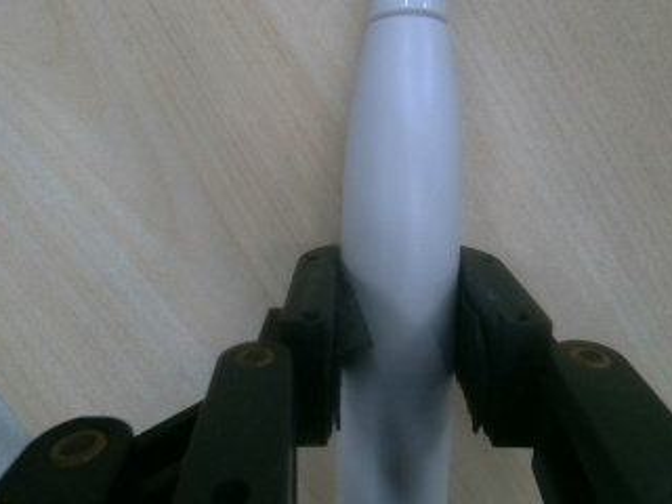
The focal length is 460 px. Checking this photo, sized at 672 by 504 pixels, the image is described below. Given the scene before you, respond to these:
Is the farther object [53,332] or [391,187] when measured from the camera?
[53,332]

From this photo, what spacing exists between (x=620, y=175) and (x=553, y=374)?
6.6cm

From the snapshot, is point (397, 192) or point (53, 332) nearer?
point (397, 192)

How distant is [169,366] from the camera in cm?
12.0

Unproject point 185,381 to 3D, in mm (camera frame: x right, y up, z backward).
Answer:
(-39, -34, -121)

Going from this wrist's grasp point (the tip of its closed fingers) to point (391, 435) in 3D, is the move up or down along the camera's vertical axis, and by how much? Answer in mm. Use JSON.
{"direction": "down", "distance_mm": 28}

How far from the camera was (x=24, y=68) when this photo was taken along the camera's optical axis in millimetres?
108

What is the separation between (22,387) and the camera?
0.403 feet

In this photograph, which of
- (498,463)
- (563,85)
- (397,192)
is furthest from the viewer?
(498,463)

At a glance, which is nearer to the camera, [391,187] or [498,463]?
[391,187]

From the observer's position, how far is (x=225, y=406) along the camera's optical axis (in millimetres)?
61

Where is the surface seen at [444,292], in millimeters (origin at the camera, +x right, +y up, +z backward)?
(21, -8, -88)

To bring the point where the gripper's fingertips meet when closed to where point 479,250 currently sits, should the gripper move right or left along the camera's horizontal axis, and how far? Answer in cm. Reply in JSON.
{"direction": "right", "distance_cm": 2.4}

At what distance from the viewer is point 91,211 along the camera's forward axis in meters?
0.11

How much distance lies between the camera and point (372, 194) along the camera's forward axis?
85 millimetres

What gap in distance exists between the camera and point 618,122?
4.19 inches

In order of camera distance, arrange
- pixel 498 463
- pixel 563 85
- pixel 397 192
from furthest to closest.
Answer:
pixel 498 463, pixel 563 85, pixel 397 192

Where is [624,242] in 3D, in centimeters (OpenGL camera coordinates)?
(7.3, 0.2, -11.1)

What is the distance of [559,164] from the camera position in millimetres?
108

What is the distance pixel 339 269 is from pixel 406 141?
29 mm

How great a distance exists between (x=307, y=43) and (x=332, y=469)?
101mm

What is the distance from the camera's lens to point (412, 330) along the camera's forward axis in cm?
8.6

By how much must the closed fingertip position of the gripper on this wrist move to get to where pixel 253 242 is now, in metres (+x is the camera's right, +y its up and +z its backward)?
(-0.033, 0.011, -0.002)

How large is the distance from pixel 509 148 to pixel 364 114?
4.3 cm

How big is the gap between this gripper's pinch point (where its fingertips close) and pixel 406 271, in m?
0.03

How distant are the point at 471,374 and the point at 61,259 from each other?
101mm

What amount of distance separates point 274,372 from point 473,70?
0.08m
